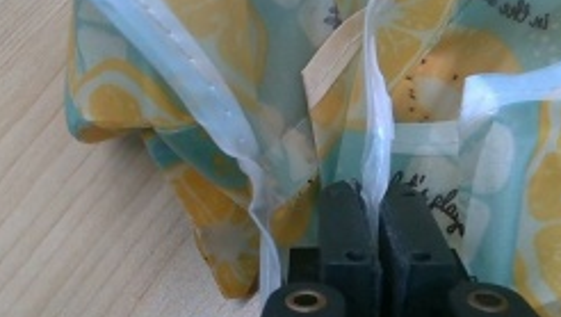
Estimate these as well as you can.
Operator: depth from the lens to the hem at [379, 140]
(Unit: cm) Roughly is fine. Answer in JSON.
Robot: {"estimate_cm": 10}
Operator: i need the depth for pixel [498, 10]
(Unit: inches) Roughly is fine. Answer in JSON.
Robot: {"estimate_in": 5}
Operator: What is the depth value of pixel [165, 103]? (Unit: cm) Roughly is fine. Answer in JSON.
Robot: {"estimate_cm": 10}
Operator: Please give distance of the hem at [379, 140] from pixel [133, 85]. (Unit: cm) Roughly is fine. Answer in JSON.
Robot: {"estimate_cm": 5}
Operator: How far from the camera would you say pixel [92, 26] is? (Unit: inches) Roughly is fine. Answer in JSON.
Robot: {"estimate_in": 4}
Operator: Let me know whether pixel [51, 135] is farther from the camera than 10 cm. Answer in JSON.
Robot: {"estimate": true}
